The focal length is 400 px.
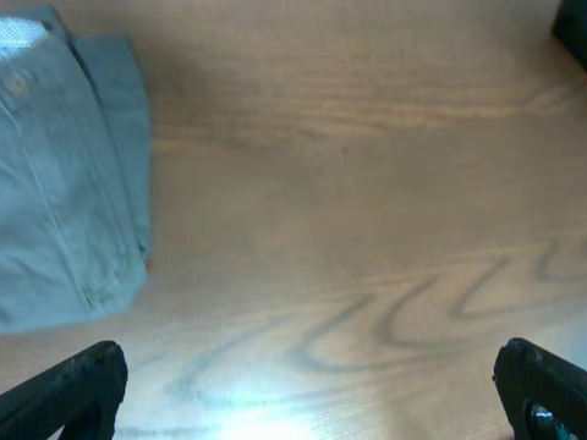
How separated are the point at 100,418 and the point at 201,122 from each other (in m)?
0.356

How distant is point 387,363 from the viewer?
16.59 inches

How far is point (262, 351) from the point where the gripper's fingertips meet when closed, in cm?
31.1

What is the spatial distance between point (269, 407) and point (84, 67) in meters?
0.356

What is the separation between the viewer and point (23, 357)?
337 millimetres

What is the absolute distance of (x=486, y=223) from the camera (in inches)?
19.10

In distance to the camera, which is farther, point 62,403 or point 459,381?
point 459,381

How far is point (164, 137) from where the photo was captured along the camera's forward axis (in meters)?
0.397

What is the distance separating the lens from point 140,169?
0.369 m

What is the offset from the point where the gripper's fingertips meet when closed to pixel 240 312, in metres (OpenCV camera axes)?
(-0.055, 0.056, 0.295)

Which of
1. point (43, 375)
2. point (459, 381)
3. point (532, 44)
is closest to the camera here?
point (43, 375)

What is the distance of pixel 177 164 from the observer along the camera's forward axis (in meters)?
0.396

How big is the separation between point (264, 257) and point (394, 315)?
158mm

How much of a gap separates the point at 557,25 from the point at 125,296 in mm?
676

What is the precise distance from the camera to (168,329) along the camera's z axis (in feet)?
1.213

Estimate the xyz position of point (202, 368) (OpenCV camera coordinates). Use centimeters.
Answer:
(-8.4, 13.8, 37.2)

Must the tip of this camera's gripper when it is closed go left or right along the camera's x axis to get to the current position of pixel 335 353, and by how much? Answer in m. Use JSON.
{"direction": "right", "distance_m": 0.040}

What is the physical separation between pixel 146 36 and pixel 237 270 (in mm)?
256

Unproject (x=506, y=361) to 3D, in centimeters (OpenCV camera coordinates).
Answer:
(5.0, 3.3, 8.9)

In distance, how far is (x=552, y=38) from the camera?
57.1 cm

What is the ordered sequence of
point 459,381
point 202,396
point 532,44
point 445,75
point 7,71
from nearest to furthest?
point 7,71 → point 202,396 → point 459,381 → point 445,75 → point 532,44

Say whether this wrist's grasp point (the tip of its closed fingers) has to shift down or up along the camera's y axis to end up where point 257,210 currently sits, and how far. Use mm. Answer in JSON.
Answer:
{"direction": "up", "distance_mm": 43}

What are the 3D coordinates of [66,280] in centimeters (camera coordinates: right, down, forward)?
(-18.1, 4.8, 32.4)

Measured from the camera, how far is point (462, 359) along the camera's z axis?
17.56 inches

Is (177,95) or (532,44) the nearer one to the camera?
(177,95)

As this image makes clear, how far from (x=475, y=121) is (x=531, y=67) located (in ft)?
0.472
